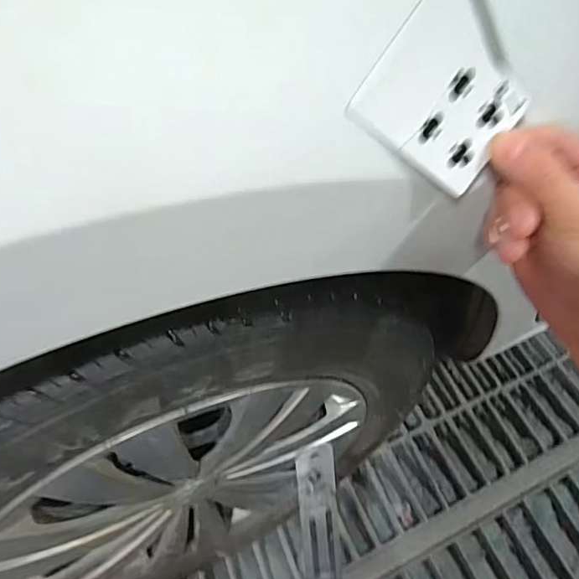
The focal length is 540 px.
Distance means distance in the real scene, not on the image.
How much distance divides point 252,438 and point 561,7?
3.745 ft

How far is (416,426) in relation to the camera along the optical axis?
898 mm

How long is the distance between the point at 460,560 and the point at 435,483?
10.8 centimetres

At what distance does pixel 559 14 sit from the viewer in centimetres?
109.6

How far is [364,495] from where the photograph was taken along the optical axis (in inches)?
33.76

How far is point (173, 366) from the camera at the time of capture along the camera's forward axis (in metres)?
0.36

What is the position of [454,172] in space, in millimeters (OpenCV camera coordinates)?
(81, -58, 251)

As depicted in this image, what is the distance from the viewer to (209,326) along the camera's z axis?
1.180ft

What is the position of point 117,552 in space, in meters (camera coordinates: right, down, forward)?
(-0.171, 0.265, 0.592)

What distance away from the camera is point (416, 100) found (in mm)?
222

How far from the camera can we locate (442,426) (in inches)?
35.22

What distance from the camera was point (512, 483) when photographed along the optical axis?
830mm

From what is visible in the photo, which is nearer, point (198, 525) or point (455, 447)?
point (198, 525)

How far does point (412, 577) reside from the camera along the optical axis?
0.78 metres

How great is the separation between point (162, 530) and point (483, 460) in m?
0.51

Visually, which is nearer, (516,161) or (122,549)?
(516,161)

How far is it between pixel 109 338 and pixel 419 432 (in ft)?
2.22

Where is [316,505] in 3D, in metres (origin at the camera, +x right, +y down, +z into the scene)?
(0.025, 0.177, 0.459)

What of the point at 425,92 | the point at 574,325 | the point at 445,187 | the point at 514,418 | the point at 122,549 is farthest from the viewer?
the point at 514,418

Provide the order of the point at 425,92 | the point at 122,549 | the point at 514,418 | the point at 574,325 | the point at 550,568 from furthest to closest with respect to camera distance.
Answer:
the point at 514,418
the point at 550,568
the point at 122,549
the point at 574,325
the point at 425,92

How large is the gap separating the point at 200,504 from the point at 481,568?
1.445ft

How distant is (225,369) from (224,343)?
0.02 metres

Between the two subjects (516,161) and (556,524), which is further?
(556,524)
